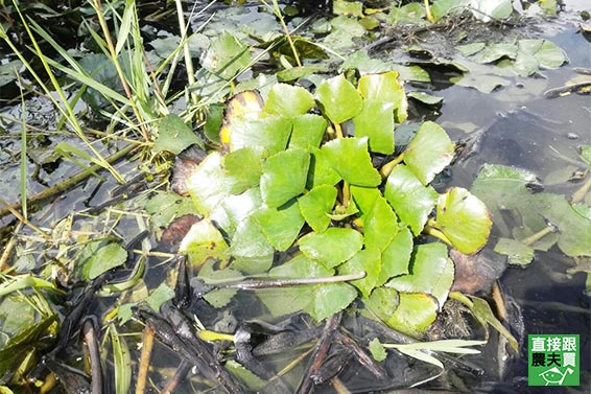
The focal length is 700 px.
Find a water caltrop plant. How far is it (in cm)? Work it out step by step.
Location: (331, 202)
Endpoints: (197, 166), (483, 244)
Apparent size = sqrt((483 - 197)**2 + (244 - 166)**2) = 296 px
Real size ~ 32.6 cm
Distance from the camera = focal length * real size / apparent size = 700 * 32.6 / 296 = 77.1 cm
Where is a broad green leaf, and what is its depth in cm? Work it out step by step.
Location: (409, 198)
Endpoints: (396, 166), (424, 226)
Apparent size = sqrt((424 - 396)**2 + (226 - 166)**2) = 66 px
Real size ~ 7.1 cm
Distance from the camera = focal length * real size / apparent size = 700 * 7.1 / 66 = 75.3 cm
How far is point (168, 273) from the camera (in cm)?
83.2
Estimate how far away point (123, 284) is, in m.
0.812
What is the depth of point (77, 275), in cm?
82.8
